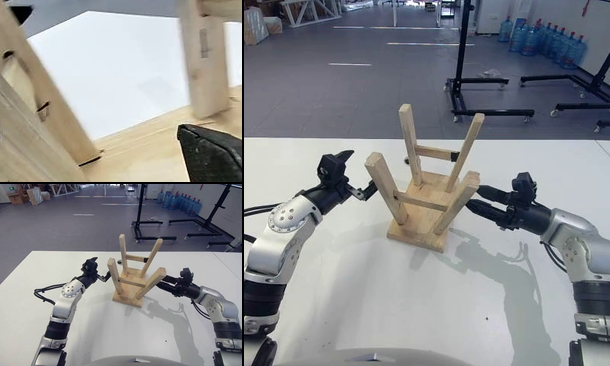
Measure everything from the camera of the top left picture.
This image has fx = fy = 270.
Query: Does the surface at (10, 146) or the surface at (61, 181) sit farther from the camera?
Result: The surface at (61, 181).
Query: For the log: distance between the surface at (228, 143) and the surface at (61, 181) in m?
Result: 0.082m.
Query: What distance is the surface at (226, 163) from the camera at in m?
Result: 0.072m.
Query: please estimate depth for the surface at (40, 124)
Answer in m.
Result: 0.113m.
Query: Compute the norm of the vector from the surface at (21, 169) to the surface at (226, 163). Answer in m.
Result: 0.078m.
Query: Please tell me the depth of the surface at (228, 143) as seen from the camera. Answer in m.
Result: 0.078m.
